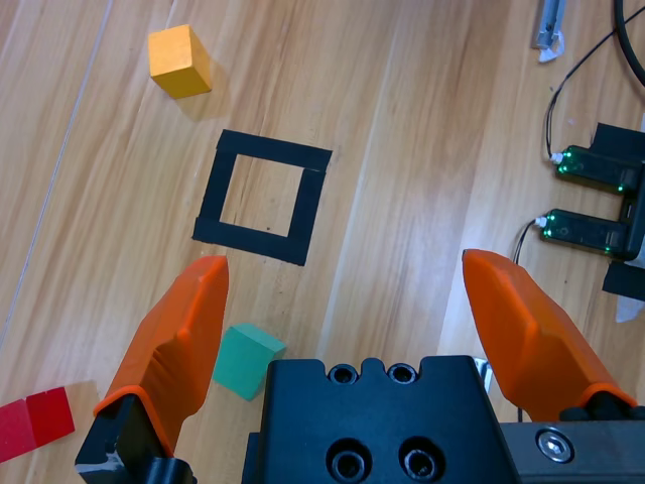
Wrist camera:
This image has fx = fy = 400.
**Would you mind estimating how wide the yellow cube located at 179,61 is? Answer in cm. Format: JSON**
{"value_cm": 5.2}

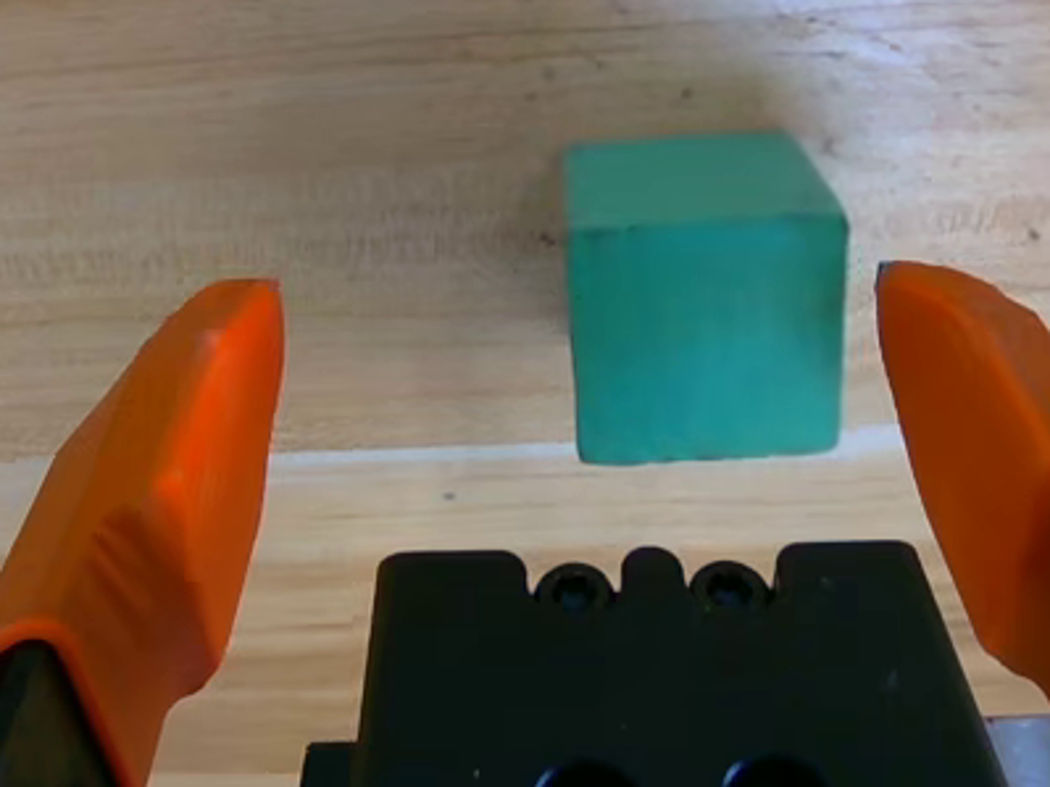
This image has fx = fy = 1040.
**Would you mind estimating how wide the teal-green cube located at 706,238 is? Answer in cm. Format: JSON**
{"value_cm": 3.8}

